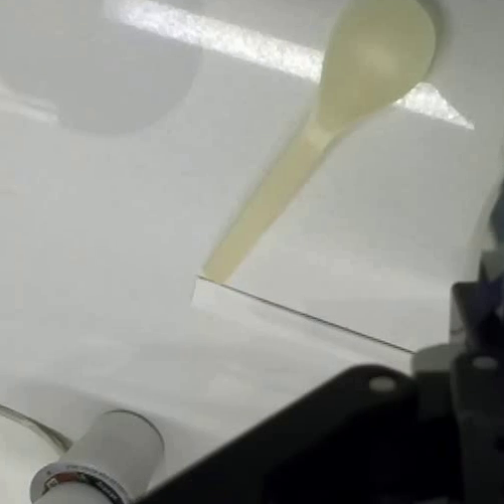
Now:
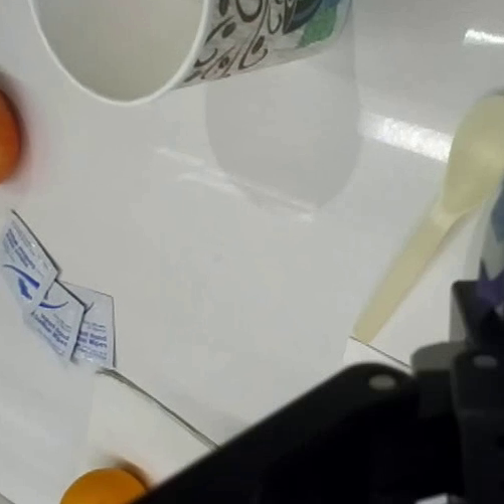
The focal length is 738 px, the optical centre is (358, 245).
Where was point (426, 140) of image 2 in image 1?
[290, 42]
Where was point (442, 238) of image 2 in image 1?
[316, 159]
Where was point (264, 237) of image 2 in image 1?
[74, 166]
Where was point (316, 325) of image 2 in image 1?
[154, 267]
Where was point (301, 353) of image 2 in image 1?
[135, 301]
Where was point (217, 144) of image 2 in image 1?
out of view
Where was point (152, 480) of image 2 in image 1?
out of view
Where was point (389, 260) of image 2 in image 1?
[247, 185]
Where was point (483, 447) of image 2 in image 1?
on the gripper
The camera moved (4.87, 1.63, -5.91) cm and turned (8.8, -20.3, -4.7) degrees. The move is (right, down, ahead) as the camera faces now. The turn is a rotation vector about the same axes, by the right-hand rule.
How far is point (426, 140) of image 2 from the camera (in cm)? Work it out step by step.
Match in image 1: (290, 42)
Lens distortion: small
Without the rotation = (290, 42) rotated by (-8.8, 20.3, 4.7) degrees = (567, 162)
Shift in x = 567 - 426 = 141 px
Pixels from centre = 567 - 358 = 209 px
Depth = (focal length × move right - pixels from centre × move ahead) / shift = (738 × 4.87 - 209 × (-5.91)) / 141 = (3594.06 - (-1235.19)) / 141 = 4829.25 / 141 = 34.2 cm
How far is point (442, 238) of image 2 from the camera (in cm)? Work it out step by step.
Match in image 1: (316, 159)
Lens distortion: small
Without the rotation = (316, 159) rotated by (-8.8, 20.3, 4.7) degrees = (587, 280)
Shift in x = 587 - 442 = 145 px
Pixels from centre = 587 - 358 = 229 px
Depth = (focal length × move right - pixels from centre × move ahead) / shift = (738 × 4.87 - 229 × (-5.91)) / 145 = (3594.06 - (-1353.39)) / 145 = 4947.45 / 145 = 34.1 cm
